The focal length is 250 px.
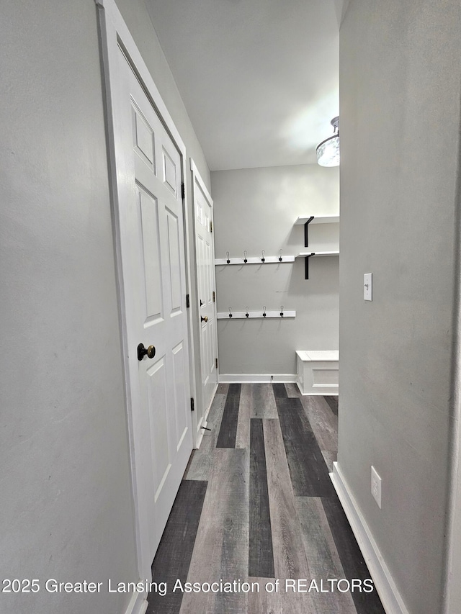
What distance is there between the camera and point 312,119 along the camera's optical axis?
204 cm

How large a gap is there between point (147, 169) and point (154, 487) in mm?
1410

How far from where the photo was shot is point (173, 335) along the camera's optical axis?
142 cm

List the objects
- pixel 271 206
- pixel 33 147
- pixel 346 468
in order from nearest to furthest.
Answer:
pixel 33 147
pixel 346 468
pixel 271 206

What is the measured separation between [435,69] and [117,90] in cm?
93

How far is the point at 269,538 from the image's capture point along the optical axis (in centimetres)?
115

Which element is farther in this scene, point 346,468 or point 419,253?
point 346,468

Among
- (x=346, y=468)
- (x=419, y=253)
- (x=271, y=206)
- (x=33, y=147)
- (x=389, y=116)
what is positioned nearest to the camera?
(x=33, y=147)

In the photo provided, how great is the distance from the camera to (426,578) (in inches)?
27.3

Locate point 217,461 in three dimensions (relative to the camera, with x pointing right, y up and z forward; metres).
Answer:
(-0.09, -1.04, 1.68)

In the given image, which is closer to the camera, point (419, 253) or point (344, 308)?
point (419, 253)

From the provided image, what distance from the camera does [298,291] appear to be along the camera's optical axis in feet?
9.62

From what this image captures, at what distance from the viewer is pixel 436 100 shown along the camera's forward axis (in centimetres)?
61

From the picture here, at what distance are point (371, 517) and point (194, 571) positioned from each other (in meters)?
0.77

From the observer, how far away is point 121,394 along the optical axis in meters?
0.85

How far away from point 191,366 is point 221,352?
127 cm

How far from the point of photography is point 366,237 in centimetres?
106

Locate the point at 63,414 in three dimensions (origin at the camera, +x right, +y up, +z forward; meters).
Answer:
(-0.39, -0.25, 0.58)

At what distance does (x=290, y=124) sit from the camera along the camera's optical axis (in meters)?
2.10

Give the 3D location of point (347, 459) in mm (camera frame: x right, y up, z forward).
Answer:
(622, -812, 1321)

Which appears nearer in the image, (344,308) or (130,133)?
(130,133)

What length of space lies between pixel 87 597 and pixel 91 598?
0.03m

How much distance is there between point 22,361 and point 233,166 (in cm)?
293
